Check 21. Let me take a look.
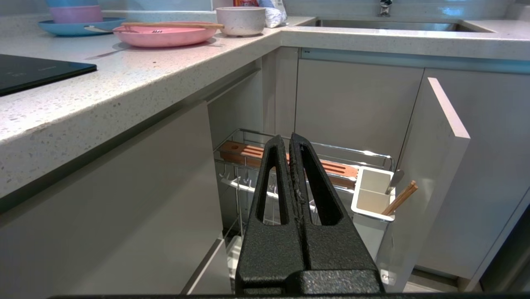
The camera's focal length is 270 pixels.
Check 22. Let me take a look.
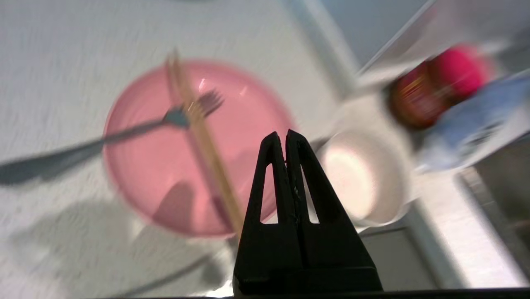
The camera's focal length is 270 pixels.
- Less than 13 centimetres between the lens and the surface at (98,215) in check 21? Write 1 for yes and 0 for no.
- 0
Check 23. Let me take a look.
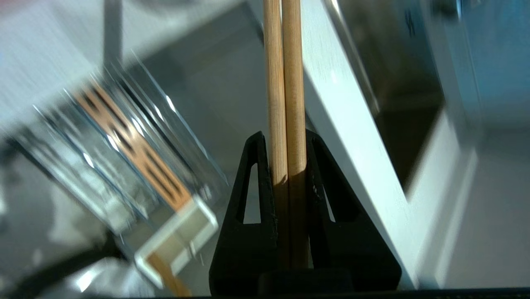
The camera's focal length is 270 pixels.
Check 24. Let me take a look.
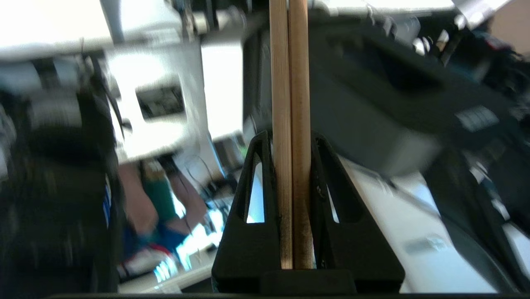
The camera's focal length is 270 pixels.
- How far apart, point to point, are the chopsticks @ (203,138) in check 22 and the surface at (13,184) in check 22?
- 17.5 centimetres
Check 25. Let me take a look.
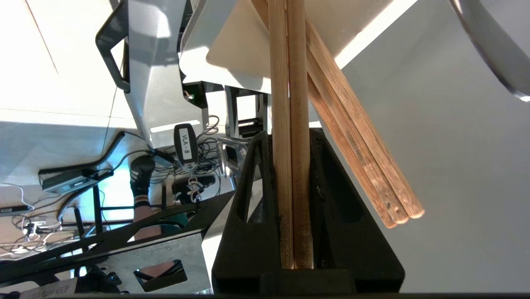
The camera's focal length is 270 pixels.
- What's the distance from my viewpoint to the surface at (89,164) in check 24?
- 23.3 centimetres
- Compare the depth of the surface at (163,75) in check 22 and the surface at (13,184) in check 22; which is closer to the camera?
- the surface at (13,184) in check 22
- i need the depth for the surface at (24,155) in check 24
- 22.3 centimetres
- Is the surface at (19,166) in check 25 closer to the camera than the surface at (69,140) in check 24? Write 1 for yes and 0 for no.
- 0
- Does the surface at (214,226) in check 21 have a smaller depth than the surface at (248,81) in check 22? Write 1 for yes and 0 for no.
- 0
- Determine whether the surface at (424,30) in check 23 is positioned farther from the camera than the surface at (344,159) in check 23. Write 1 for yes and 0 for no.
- 1
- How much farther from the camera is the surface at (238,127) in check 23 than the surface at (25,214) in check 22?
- 34.1 centimetres
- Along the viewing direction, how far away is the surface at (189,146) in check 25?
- 32.3 centimetres
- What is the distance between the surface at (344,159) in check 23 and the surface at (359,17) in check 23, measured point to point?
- 52.4 centimetres
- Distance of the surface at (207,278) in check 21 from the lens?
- 60.6 centimetres
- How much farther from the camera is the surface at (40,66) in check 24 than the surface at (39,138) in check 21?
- 4.7 centimetres
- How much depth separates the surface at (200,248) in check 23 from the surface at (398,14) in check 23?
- 13.1 centimetres
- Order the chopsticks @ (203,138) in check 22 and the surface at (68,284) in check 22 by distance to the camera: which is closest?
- the surface at (68,284) in check 22
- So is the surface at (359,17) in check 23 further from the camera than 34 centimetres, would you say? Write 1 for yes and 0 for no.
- 1
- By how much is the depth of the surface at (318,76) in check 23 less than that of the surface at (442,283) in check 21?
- 53.8 centimetres
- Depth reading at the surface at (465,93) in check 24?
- 26.1 centimetres
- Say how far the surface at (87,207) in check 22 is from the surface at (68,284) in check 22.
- 6.5 centimetres
